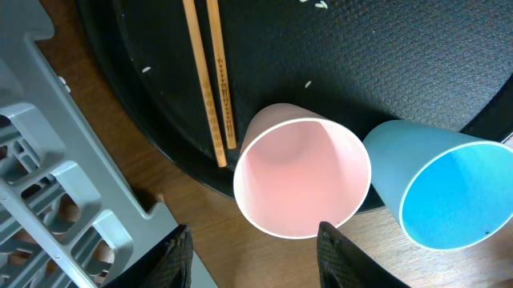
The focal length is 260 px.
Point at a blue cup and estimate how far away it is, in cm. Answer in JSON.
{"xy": [442, 170], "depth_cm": 20.0}
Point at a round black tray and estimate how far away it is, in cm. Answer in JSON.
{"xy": [406, 60], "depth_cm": 20.6}
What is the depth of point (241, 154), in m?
0.136
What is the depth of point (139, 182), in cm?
23.6
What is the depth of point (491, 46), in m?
0.206
